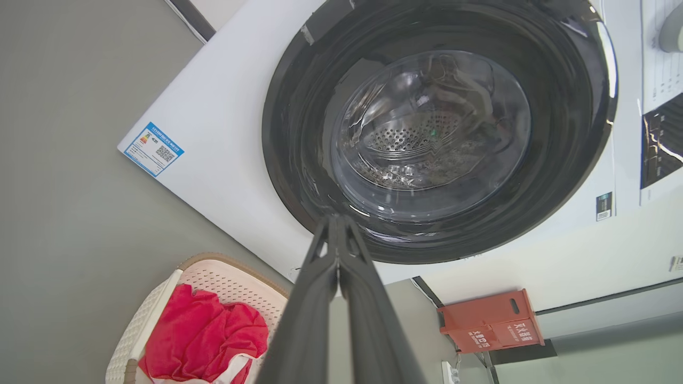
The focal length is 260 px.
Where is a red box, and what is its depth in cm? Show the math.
Position in the image: (491, 320)
Endpoints: (440, 332), (535, 317)
Size in pixels = √((535 - 440)² + (332 - 317)²) = 96 px
True size ≈ 43.9 cm
Distance from the camera = focal length × true size / size in pixels = 260 × 43.9 / 96 = 118.9 cm
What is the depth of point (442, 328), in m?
1.280
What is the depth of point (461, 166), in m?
0.437
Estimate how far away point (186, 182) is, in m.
0.465
